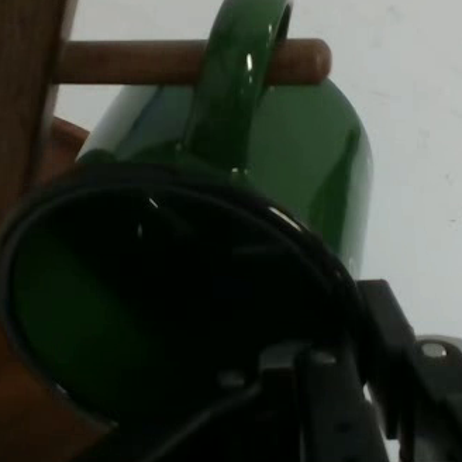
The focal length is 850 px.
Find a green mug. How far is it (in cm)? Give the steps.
Location: (196, 244)
Edges: (49, 382), (350, 104)
Size in pixels = sqrt((350 - 49)^2 + (382 - 104)^2) = 410 px
Real size ≈ 10.3 cm
Distance = focal length * real size / size in pixels = 850 * 10.3 / 410 = 21.4 cm
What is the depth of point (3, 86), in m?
0.176
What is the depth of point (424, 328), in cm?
35.3
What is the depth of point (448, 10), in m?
0.453
